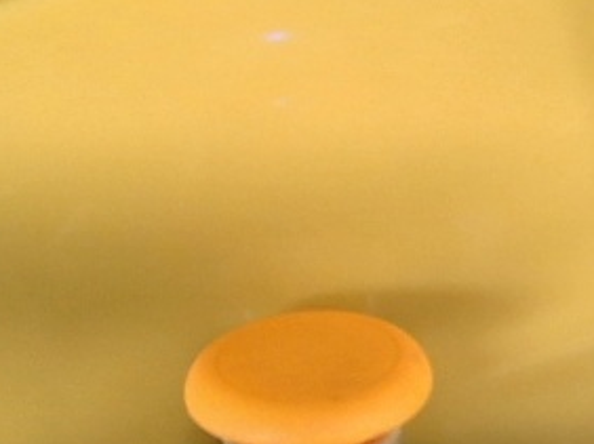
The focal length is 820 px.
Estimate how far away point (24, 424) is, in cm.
15.5
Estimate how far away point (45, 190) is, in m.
0.142
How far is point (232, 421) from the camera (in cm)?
11.6
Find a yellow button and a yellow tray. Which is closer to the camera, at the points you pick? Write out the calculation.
Yellow button: at (312, 384), depth ≈ 12.1 cm
Yellow tray: at (565, 51), depth ≈ 14.3 cm
Comparison: 12.1 < 14.3
Closer to the camera: yellow button
